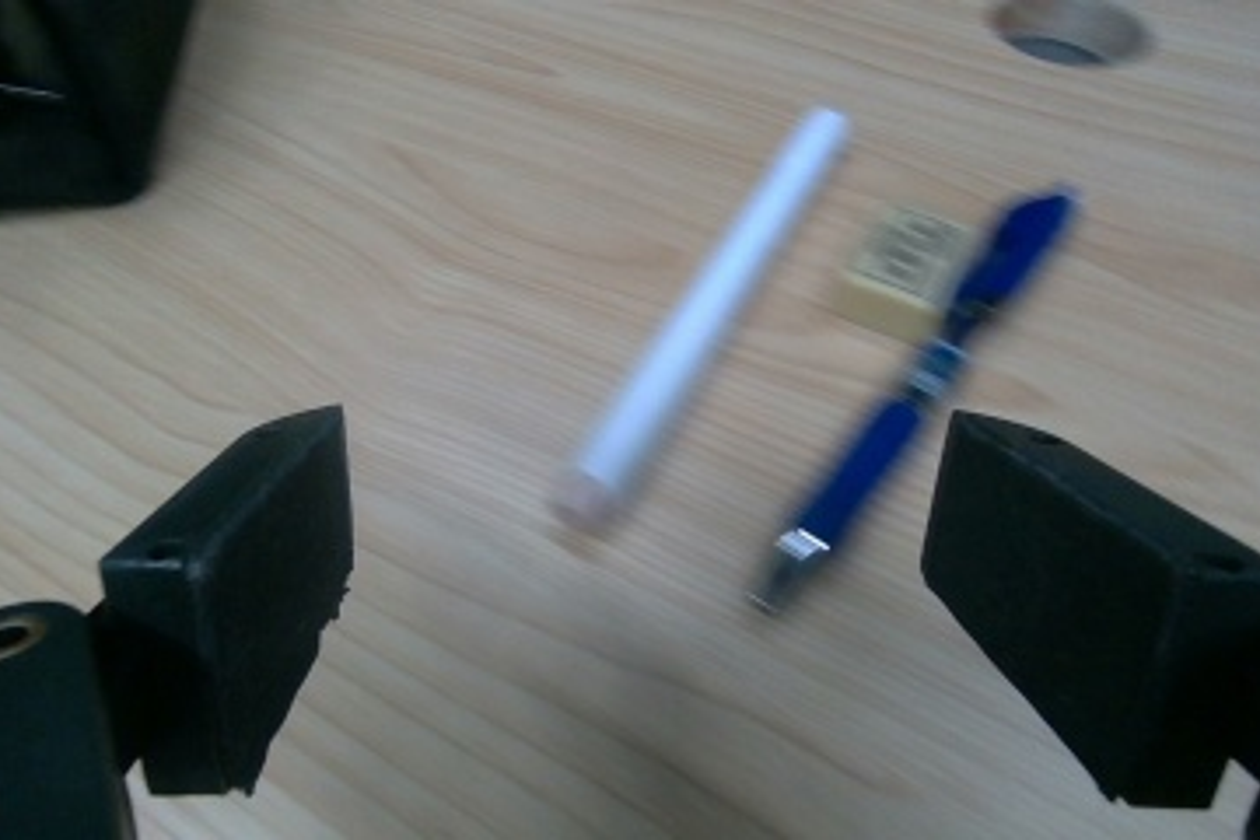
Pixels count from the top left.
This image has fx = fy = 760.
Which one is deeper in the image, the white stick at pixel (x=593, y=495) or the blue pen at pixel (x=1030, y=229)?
blue pen
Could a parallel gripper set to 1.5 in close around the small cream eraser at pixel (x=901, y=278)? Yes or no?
yes
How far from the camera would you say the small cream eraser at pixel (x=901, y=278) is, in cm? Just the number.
17.6
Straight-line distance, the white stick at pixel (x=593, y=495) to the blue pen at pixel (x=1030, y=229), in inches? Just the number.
5.3
